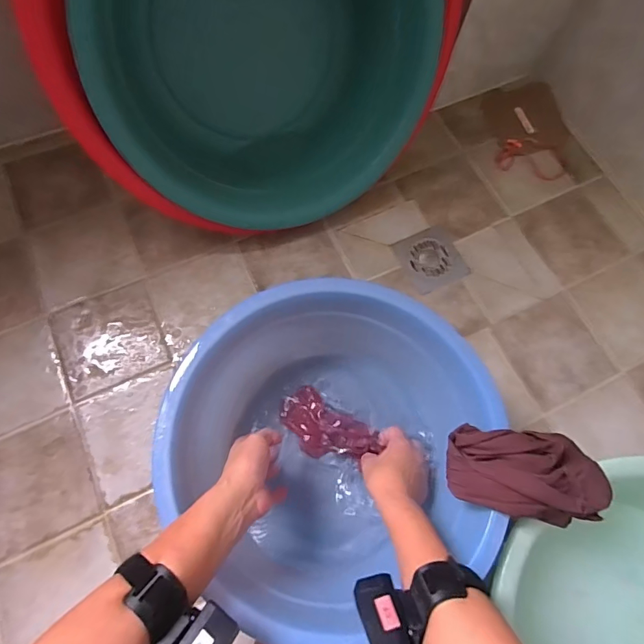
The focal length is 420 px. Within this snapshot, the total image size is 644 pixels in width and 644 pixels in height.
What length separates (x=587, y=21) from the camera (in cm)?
68.3

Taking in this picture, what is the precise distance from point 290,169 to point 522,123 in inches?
17.30

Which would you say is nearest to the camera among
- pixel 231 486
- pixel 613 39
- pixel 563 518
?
pixel 231 486

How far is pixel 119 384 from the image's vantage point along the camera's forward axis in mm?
604

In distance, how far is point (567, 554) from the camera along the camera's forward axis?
58.9 cm

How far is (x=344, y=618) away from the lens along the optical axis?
0.428 m

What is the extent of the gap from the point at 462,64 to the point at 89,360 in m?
0.758

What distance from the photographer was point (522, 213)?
0.746 meters

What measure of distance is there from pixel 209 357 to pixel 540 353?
1.622 feet

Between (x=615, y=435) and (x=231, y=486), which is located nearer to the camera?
(x=231, y=486)

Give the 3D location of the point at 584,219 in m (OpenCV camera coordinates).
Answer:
(0.451, -0.177, 0.739)

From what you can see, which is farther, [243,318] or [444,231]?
[444,231]

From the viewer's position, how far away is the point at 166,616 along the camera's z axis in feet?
1.055

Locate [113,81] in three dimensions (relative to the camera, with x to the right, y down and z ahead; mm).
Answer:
(-243, -281, 481)

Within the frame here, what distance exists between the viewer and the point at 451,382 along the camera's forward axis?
0.516 meters

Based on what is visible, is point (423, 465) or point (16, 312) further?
point (16, 312)

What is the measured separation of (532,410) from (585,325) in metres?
0.171

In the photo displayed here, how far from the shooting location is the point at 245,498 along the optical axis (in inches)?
16.02

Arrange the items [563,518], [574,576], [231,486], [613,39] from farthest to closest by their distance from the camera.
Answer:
[613,39] > [574,576] > [563,518] > [231,486]

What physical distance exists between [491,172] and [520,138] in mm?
102

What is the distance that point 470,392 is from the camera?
1.584 ft

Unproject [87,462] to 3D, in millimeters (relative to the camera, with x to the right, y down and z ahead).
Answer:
(-318, 189, 570)

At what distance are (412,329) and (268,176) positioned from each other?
404 mm
